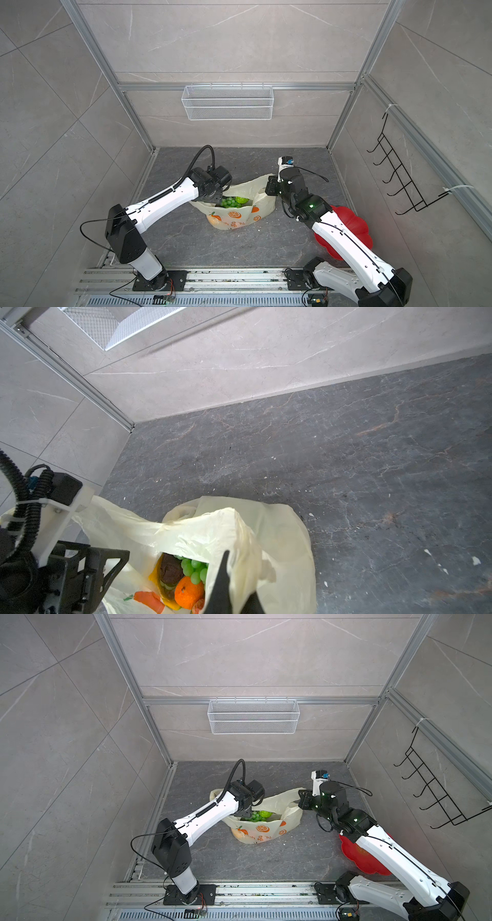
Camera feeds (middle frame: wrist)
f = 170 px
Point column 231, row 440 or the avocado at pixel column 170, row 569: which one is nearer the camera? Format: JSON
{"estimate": "avocado at pixel column 170, row 569"}
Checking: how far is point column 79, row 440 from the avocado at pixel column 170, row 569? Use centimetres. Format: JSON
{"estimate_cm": 62.5}
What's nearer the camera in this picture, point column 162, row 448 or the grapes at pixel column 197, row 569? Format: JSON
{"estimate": "grapes at pixel column 197, row 569"}
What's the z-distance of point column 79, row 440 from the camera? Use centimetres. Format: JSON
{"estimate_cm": 65.4}
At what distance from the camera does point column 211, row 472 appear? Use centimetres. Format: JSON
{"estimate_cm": 48.0}
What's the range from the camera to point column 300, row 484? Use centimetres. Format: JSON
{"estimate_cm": 37.3}
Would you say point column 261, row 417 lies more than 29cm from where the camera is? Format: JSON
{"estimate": true}
